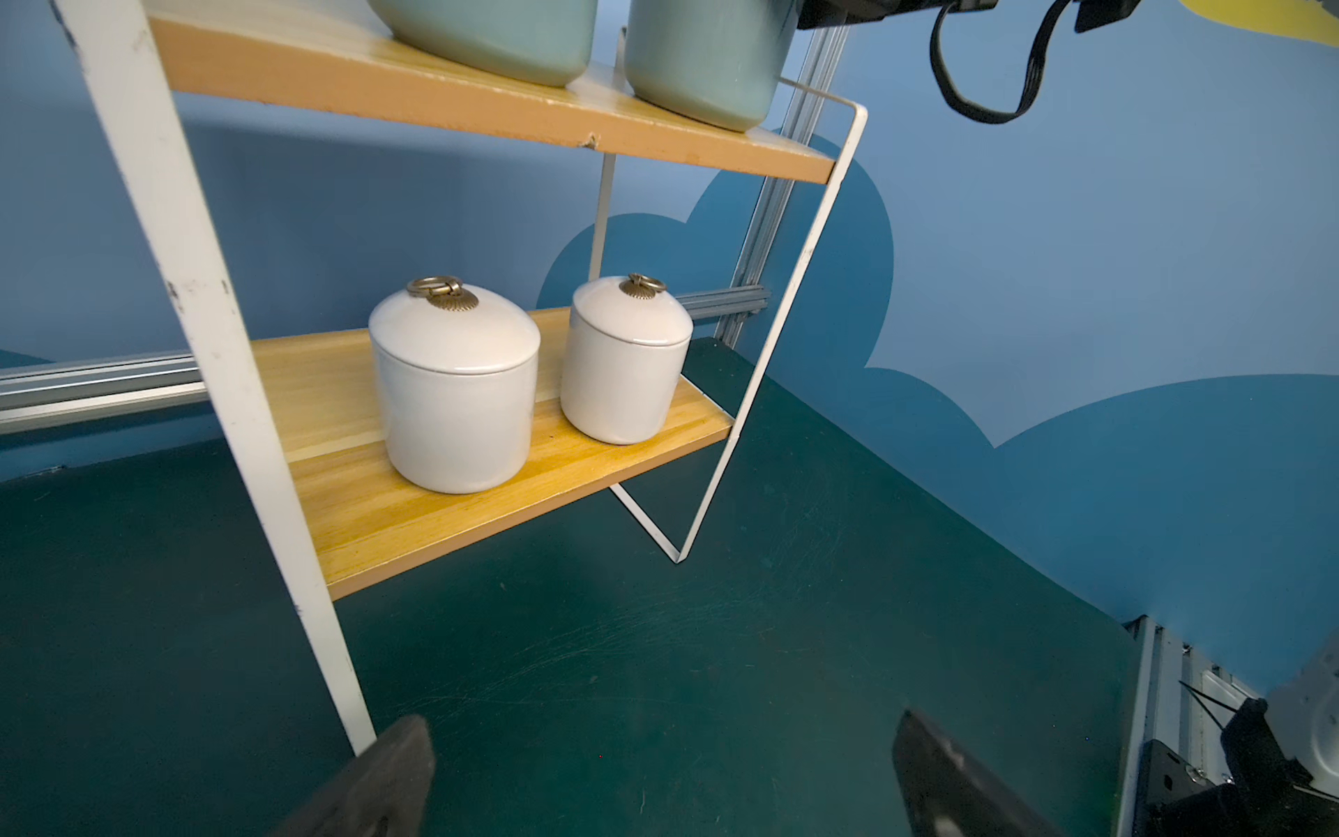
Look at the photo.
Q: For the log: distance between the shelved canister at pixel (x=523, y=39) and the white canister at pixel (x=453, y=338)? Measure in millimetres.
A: The straight-line distance between the shelved canister at pixel (x=523, y=39) and the white canister at pixel (x=453, y=338) is 103 millimeters.
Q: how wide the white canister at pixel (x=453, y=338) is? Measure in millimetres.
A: Width-wise, the white canister at pixel (x=453, y=338) comes in at 70 millimeters.
